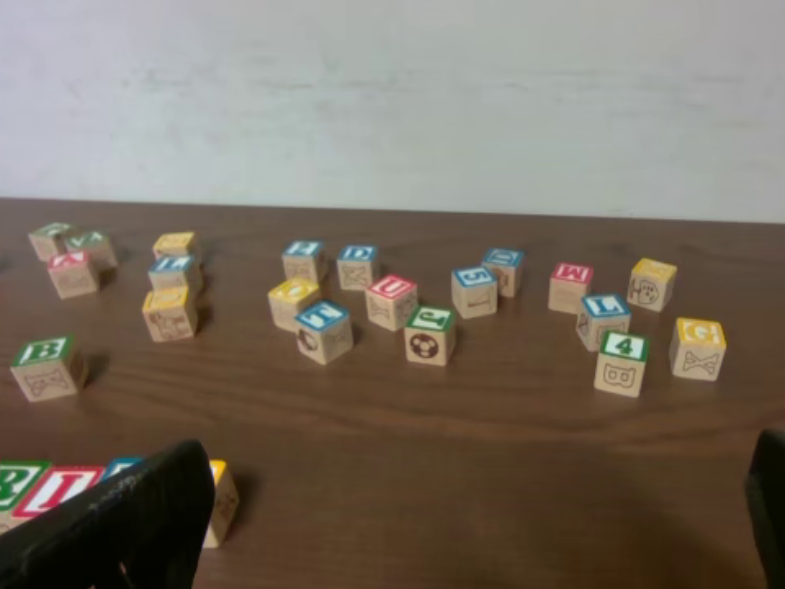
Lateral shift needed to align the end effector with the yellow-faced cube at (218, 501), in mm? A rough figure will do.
43 millimeters left, approximately.
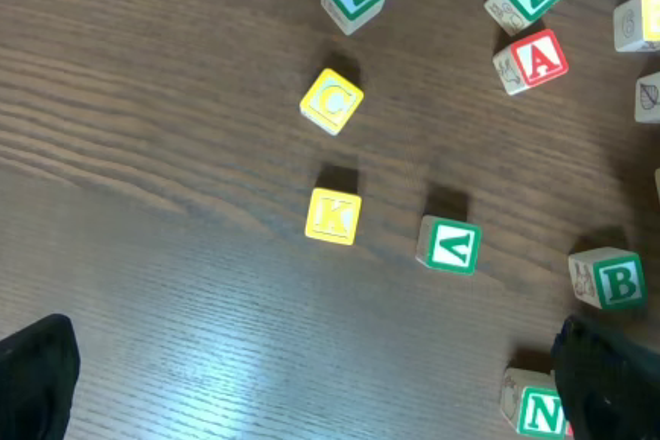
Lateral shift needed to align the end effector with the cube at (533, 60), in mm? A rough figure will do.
138 millimeters right, approximately.
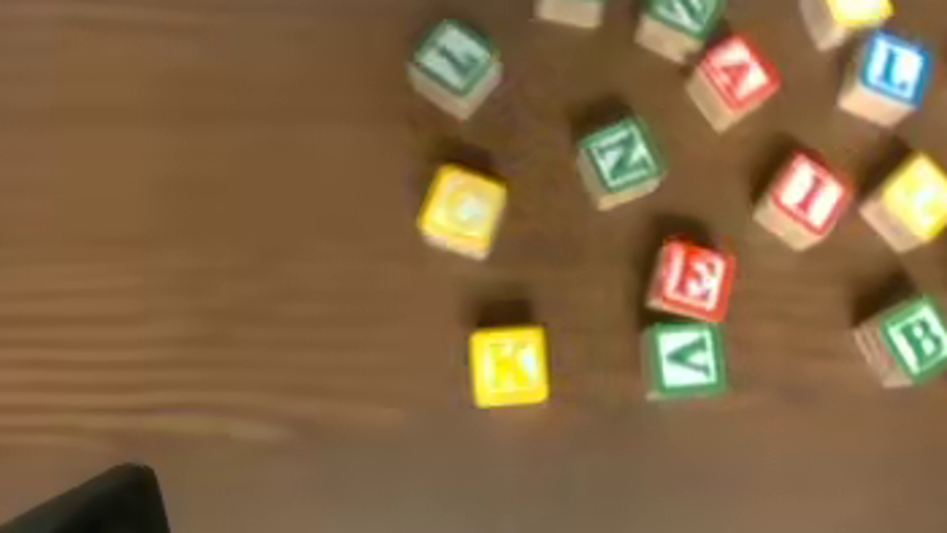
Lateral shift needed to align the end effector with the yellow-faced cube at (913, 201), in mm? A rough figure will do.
151 millimeters right, approximately.
